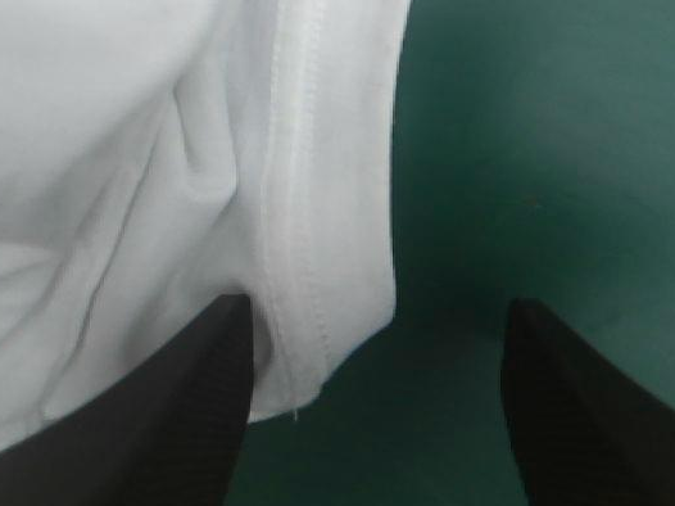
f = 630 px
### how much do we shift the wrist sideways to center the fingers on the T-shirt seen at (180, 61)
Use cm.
Around 3.0 cm left.

